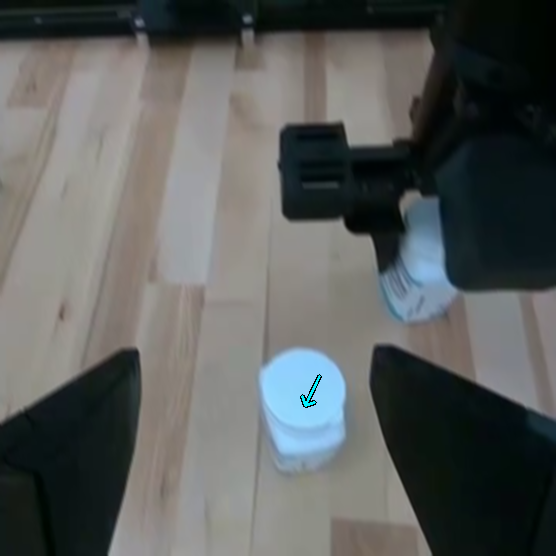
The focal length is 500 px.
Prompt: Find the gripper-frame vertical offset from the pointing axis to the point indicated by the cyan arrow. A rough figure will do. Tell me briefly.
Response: Estimate: 8 centimeters down.

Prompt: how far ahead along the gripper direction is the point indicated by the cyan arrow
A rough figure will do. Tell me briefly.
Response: 10 centimeters ahead.

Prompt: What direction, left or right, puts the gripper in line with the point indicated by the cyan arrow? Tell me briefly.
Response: Pretty sure it's right.

